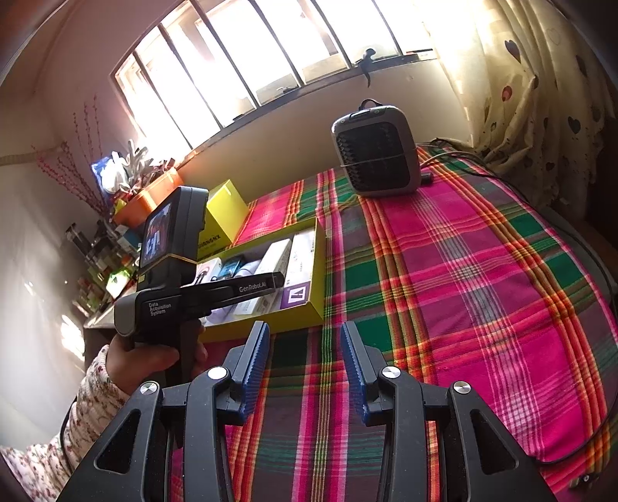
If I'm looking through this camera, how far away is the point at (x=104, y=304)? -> 26.6 in.
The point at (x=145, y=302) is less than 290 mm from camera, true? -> Yes.
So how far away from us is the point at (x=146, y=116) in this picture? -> 22.5 in.
